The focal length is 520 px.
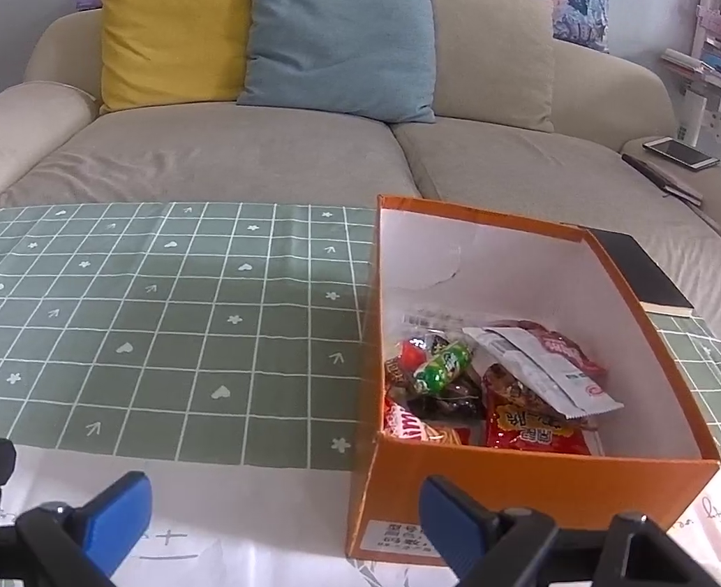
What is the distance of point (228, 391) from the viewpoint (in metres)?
0.403

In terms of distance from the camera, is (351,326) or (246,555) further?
(351,326)

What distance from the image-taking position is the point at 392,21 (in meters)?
1.107

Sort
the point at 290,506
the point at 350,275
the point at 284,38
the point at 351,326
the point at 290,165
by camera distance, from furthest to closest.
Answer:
1. the point at 284,38
2. the point at 290,165
3. the point at 350,275
4. the point at 351,326
5. the point at 290,506

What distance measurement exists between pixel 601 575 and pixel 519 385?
1.092 feet

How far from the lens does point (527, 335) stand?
1.407ft

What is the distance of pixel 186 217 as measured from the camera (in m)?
0.660

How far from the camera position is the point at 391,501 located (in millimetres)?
257

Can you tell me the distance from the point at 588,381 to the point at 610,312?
8.5 centimetres

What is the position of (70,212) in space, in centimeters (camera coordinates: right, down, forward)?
(-40.4, -12.5, 65.5)

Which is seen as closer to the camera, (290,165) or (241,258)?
(241,258)

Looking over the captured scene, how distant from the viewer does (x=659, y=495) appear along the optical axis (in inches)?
9.95

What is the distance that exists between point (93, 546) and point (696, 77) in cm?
190.1

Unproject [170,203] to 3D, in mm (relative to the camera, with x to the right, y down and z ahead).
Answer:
(-262, -131, 694)

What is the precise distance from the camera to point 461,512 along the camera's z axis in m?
0.106

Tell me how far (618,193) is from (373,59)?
1.965ft

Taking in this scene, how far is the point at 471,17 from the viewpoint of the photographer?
3.876 ft

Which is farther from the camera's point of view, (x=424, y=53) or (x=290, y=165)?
(x=424, y=53)

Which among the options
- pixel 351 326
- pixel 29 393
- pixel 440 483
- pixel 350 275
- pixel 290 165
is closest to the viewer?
pixel 440 483

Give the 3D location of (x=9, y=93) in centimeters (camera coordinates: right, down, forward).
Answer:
(-83.9, -53.3, 101.7)

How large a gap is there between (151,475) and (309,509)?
0.371 ft

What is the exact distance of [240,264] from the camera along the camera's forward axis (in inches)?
22.47
